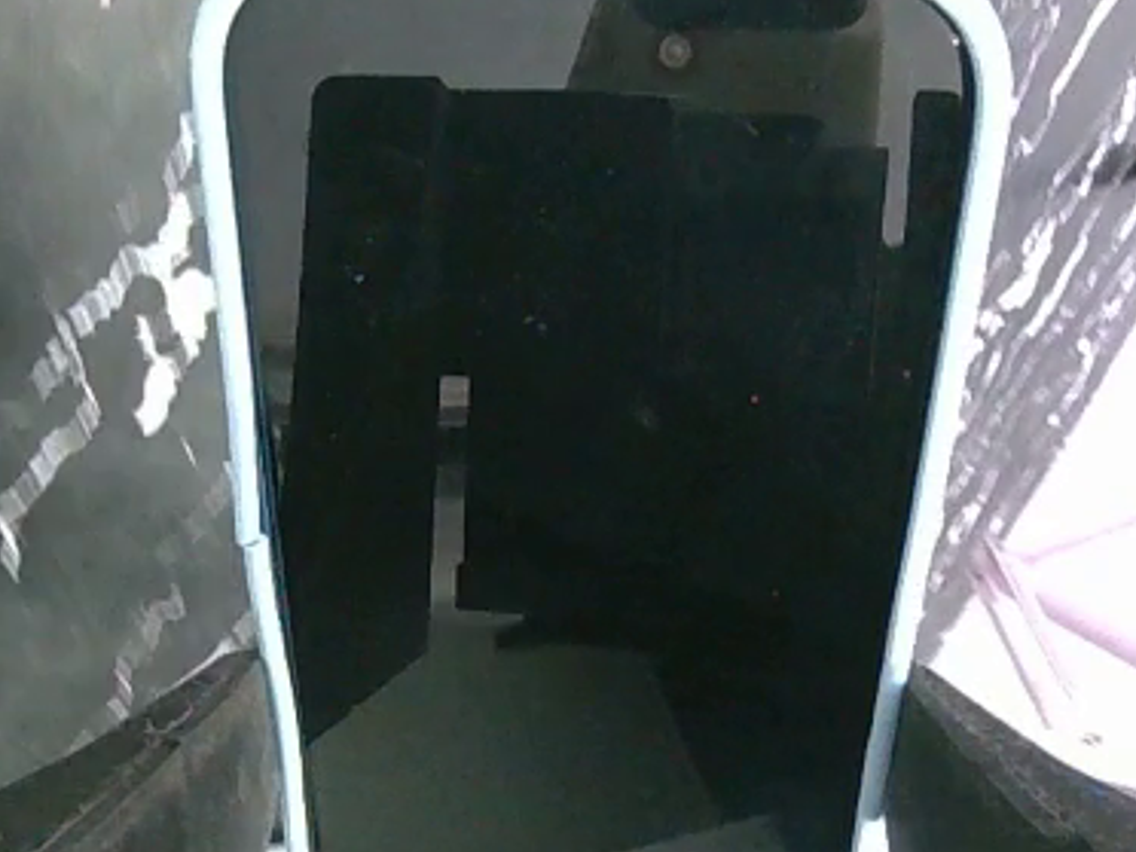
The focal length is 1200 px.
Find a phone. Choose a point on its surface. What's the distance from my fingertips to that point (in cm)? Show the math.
Where the fingertips would meet: at (582, 690), depth: about 14.9 cm
Phone: at (603, 215), depth: about 12.0 cm
Forward = object depth - fingertip depth = 12.0 - 14.9 = -2.9 cm
Right of the fingertips: about 0.2 cm
Down from the fingertips: about -5.1 cm
Total distance = sqrt(forward^2 + right^2 + down^2) = sqrt((-2.9)^2 + 0.2^2 + (-5.1)^2) = 5.9 cm
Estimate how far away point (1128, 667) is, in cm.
54.8
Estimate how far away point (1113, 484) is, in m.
0.76
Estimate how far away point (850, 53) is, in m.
0.11
